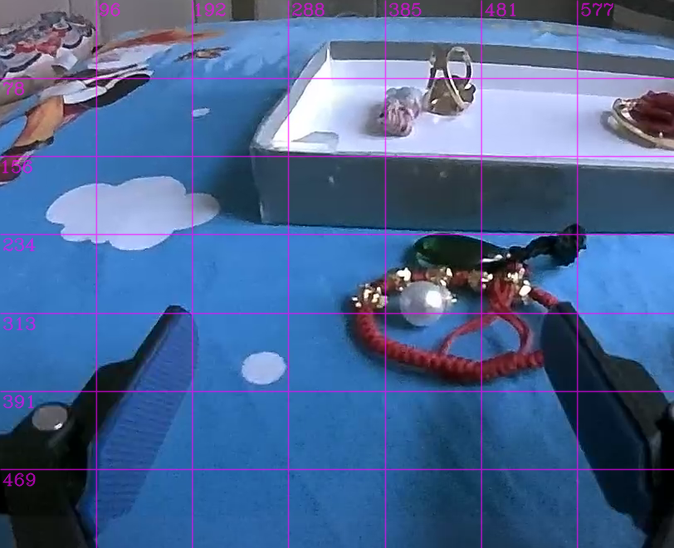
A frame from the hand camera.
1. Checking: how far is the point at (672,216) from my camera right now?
About 17.6 cm.
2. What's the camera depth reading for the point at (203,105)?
About 32.3 cm.
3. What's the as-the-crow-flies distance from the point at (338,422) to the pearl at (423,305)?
About 4.4 cm.
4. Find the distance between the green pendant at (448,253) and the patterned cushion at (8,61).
About 76.7 cm.
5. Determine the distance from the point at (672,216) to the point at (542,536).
About 14.4 cm.
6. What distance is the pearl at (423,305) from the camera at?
About 15.2 cm.
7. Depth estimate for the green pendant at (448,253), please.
About 17.6 cm.
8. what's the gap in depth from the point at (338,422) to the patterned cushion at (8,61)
About 48.9 cm.
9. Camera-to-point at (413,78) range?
About 31.7 cm.
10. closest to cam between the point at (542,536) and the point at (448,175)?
The point at (542,536).
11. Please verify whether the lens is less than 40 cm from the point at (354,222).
Yes.
